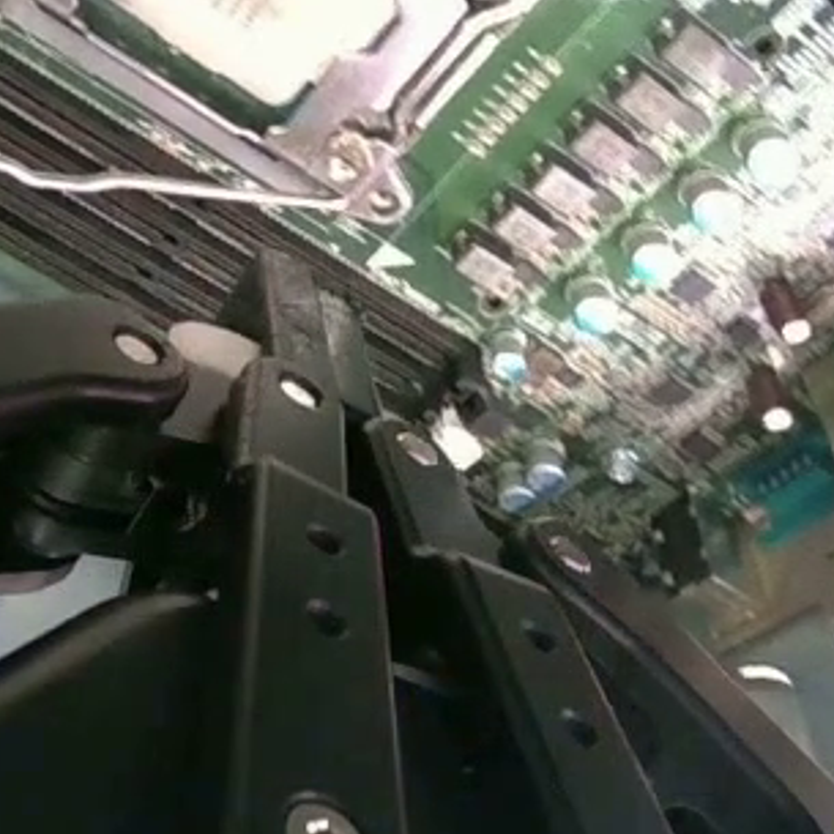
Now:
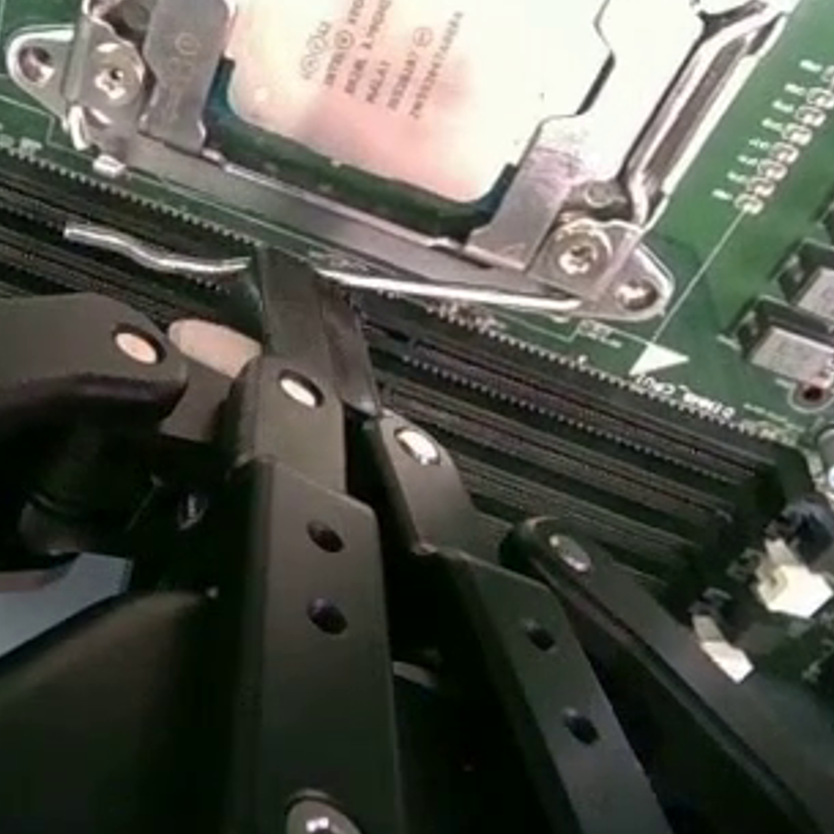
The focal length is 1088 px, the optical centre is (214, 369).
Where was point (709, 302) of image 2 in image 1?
[435, 218]
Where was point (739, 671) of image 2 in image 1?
hidden
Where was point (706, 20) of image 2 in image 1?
[470, 3]
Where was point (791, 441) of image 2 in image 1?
[474, 337]
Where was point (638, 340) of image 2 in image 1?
[378, 239]
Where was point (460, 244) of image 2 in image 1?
[260, 137]
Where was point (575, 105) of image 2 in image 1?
[363, 45]
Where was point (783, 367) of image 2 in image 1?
[477, 277]
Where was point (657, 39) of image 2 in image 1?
[434, 10]
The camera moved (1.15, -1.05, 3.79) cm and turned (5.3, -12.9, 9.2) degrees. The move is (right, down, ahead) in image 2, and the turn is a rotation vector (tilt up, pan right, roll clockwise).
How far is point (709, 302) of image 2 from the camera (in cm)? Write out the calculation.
Match in image 1: (435, 218)
Lens distortion: small
Without the rotation = (435, 218) rotated by (-5.3, 12.9, -9.2) degrees = (681, 256)
Disparity in y = 256 − 302 = -46 px
Pixels from centre = 256 − 369 = -113 px
Depth = (focal length × move down − pixels from centre × move ahead) ÷ disparity = (1088 × (-1.05) − (-113) × 3.79) ÷ (-46) = (-1142.4 − (-428.27)) ÷ (-46) = -714.13 ÷ (-46) = 15.5 cm
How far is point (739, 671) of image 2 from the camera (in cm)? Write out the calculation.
Match in image 1: hidden, so can't triangulate
Estimated depth ≈ 17.7 cm
